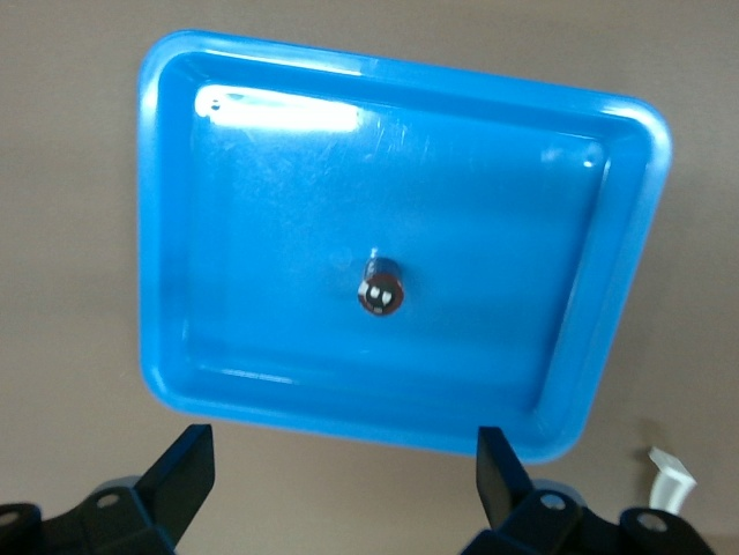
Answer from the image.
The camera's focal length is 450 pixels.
Find the distance between the point at (6,364) and the camera.
=> I'd estimate 36.2 cm.
Work out how far the point at (193,180) is from the camera's viewpoint.
=> Somewhere near 31.4 cm.
depth from camera for the point at (77,106)
=> It's about 30.3 cm away.
Guess how far the point at (452,63) is from the lens.
=> Roughly 28.9 cm from the viewpoint.
Is the camera more than 18 cm away from the point at (431,155)? Yes or no?
=> Yes.
